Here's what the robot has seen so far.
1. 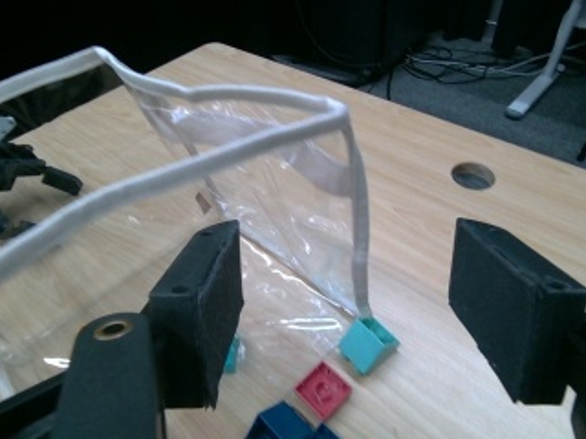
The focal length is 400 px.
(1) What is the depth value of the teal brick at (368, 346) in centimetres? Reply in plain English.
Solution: Close to 29.9cm.
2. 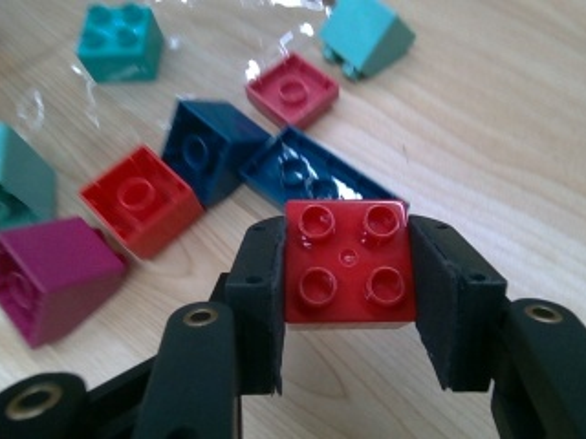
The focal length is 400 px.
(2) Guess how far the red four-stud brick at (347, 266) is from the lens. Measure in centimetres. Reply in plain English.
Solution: About 9.8cm from the camera.
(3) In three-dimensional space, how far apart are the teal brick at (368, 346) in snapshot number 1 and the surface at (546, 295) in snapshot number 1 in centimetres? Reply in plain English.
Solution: Best guess: 24.8cm.
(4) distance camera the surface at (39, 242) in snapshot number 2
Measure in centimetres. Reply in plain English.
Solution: 14.2cm or so.
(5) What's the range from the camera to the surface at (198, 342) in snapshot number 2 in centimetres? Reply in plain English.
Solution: I'd say 6.2cm.
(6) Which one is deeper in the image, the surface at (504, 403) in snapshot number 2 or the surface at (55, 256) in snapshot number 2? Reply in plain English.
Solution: It would be the surface at (55, 256) in snapshot number 2.
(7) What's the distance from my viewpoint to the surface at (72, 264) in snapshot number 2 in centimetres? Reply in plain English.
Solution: It's roughly 14.2cm from the lens.
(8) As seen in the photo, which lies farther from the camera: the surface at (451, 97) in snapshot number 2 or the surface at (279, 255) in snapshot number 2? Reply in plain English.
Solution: The surface at (451, 97) in snapshot number 2, it's more distant.
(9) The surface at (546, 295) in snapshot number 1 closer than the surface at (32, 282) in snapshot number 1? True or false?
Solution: true
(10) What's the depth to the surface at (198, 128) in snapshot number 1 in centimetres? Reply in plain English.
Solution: 27.9cm or so.
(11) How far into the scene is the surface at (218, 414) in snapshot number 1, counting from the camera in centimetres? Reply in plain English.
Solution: Its depth is about 30.0cm.
